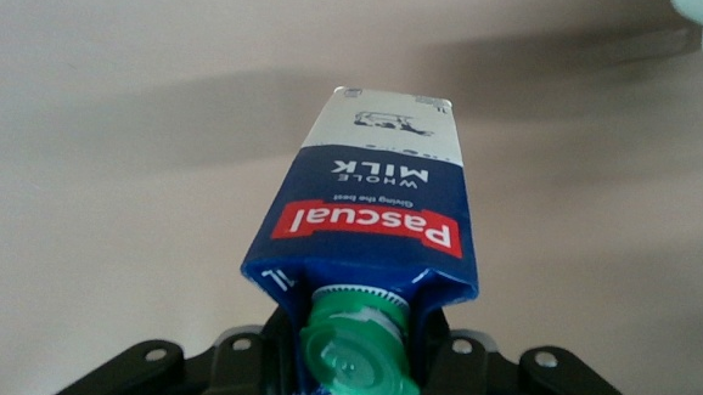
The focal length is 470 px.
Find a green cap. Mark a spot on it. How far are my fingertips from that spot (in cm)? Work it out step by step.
Where the fingertips would meet: at (363, 324), depth ≈ 16.4 cm
Green cap: at (353, 336), depth ≈ 11.5 cm
Forward = object depth - fingertip depth = 11.5 - 16.4 = -4.9 cm
Right of the fingertips ≈ 0.1 cm
Down from the fingertips ≈ -1.6 cm
Distance = sqrt(forward^2 + right^2 + down^2) = sqrt((-4.9)^2 + 0.1^2 + (-1.6)^2) = 5.2 cm
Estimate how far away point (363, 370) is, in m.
0.118
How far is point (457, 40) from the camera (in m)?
0.437
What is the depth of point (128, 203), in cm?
51.1
